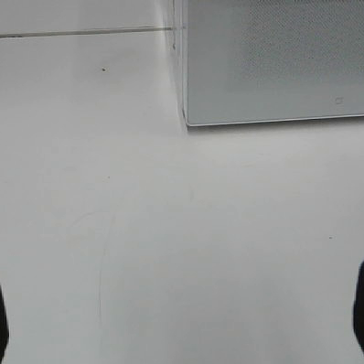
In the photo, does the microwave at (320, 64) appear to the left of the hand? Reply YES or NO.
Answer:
NO
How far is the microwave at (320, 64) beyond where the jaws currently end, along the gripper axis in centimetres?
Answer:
about 40.5 centimetres
